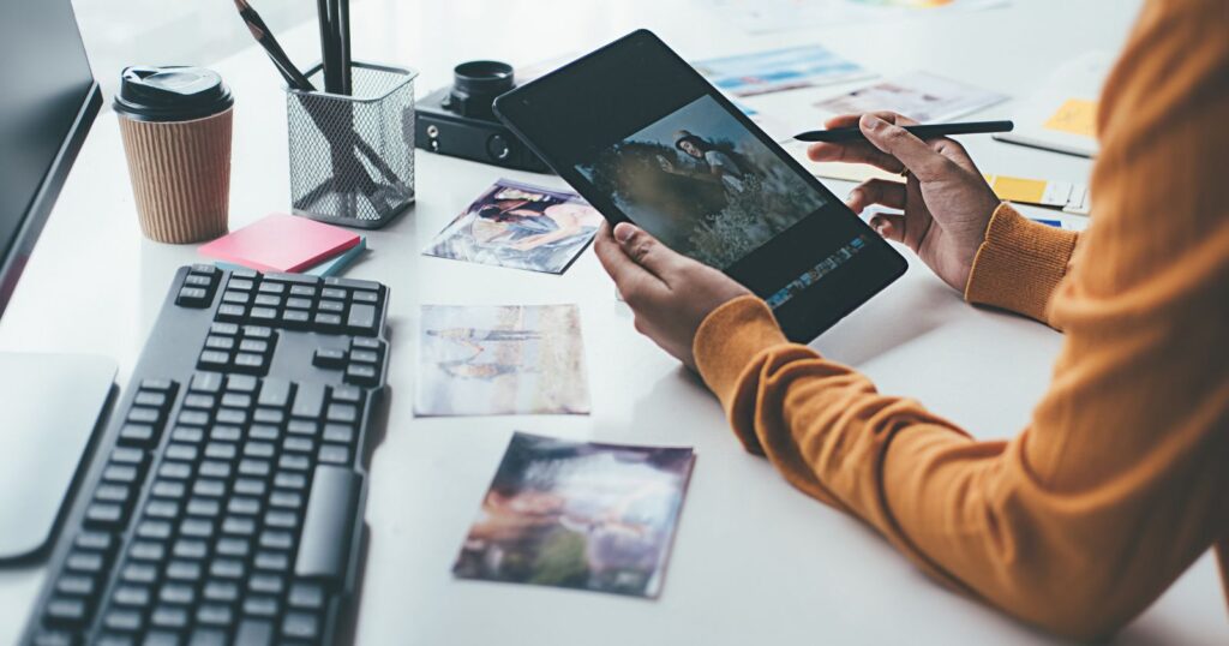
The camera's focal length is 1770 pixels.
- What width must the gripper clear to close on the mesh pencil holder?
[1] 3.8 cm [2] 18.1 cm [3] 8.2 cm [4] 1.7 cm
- [3] 8.2 cm
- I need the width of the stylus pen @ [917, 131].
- 0.8 cm
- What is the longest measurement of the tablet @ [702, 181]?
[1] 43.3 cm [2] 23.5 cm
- [2] 23.5 cm
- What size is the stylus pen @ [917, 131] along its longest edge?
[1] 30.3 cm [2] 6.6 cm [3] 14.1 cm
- [3] 14.1 cm
